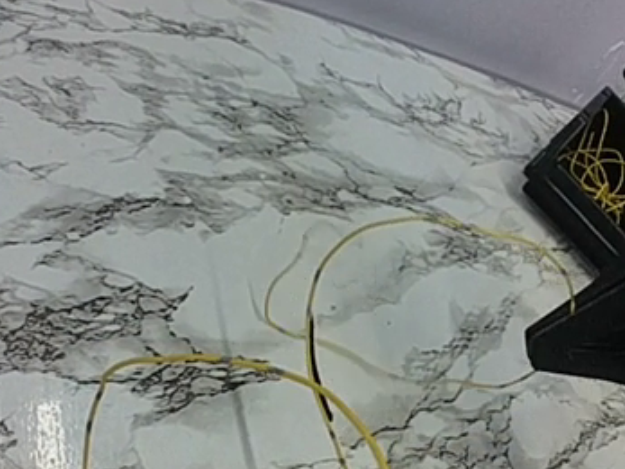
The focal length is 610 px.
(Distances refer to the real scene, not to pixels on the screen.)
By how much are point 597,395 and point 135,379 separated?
11.91 inches

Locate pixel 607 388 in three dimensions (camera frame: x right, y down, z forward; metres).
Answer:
(0.206, 0.109, 0.383)

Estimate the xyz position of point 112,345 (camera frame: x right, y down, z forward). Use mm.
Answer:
(-85, 46, 245)

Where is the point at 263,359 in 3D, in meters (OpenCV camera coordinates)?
(-0.023, 0.057, 0.276)

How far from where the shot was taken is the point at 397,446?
0.916ft

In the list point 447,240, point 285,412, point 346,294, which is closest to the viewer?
point 285,412

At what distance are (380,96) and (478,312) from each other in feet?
0.632

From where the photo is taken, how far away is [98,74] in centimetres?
33.5

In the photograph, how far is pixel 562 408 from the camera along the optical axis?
1.149 ft

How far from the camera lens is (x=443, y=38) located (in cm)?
59.3

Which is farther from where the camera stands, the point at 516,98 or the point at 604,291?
the point at 516,98

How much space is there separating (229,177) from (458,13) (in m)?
0.352

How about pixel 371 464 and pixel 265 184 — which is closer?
pixel 371 464

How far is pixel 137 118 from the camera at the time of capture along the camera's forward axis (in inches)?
12.94

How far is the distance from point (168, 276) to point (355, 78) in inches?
9.96

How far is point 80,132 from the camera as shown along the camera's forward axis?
30.3cm

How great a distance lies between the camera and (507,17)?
582mm

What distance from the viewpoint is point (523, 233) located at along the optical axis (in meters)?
0.449

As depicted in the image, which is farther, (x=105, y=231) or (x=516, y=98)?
(x=516, y=98)

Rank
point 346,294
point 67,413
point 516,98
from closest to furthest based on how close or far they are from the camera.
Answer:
point 67,413 → point 346,294 → point 516,98

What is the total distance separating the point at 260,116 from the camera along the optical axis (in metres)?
0.380

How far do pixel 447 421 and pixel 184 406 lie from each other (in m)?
0.139

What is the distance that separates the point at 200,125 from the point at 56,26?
0.114 metres
